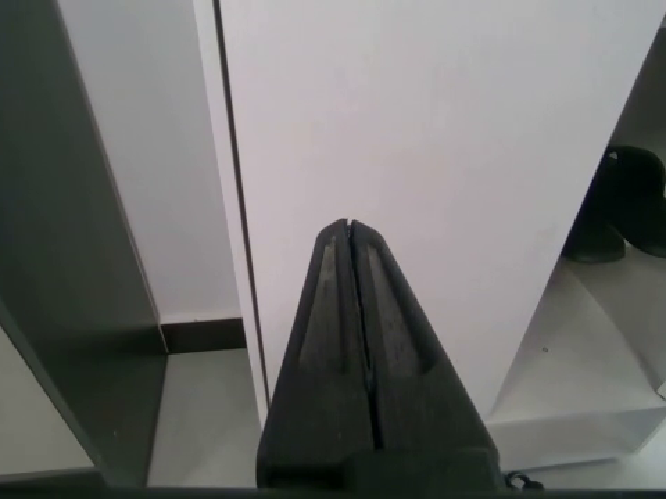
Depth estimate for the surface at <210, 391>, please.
The camera is separated from the surface at <210, 391> by 75.9 centimeters.

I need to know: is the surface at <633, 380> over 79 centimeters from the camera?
no

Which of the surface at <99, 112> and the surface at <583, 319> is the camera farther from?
Measured from the camera, the farther of the surface at <99, 112> and the surface at <583, 319> is the surface at <583, 319>.

